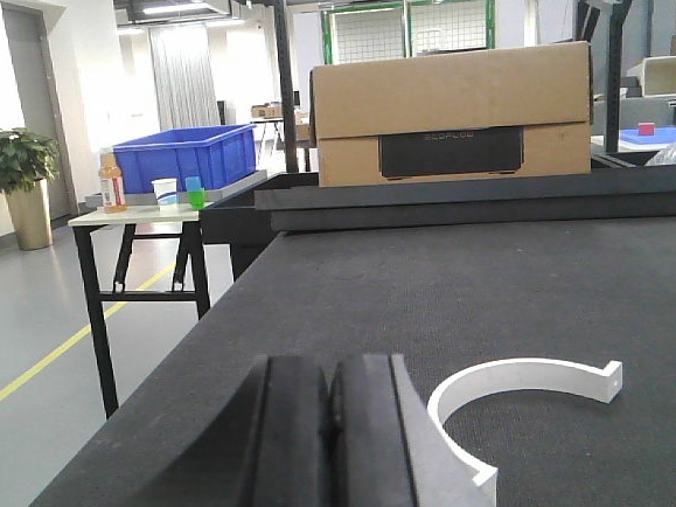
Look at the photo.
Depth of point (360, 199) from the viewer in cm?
100.5 cm

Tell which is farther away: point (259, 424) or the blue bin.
the blue bin

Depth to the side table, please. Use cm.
149.3 cm

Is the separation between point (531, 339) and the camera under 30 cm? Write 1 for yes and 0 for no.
0

